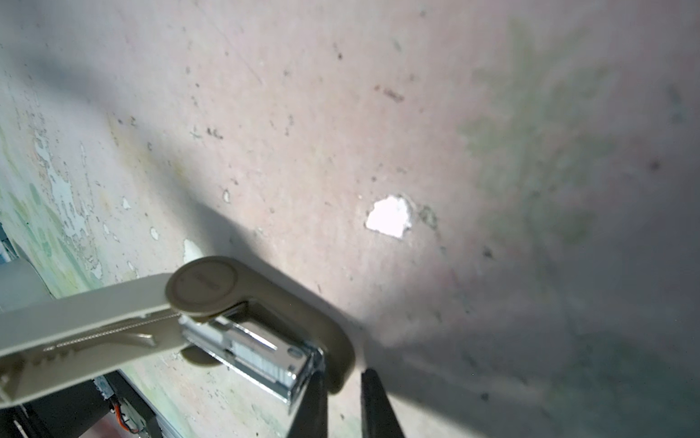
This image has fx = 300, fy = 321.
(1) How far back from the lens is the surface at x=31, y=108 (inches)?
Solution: 6.7 in.
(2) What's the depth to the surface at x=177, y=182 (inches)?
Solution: 4.6 in.
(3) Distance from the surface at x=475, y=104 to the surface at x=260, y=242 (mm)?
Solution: 77 mm.
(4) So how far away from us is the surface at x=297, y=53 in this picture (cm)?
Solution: 6.8 cm.
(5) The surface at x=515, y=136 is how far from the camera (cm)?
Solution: 5.3 cm.
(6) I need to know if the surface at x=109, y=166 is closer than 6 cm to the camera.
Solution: No.
